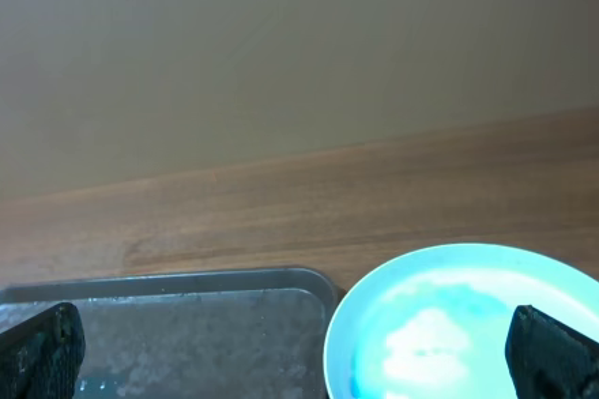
Moving forward 10 in along where it's aimed, does the hand stay short of the plate at column 422, row 319?
No.
how far left-right is the plate at column 422, row 319 relative to the hand
Right by 3 in.
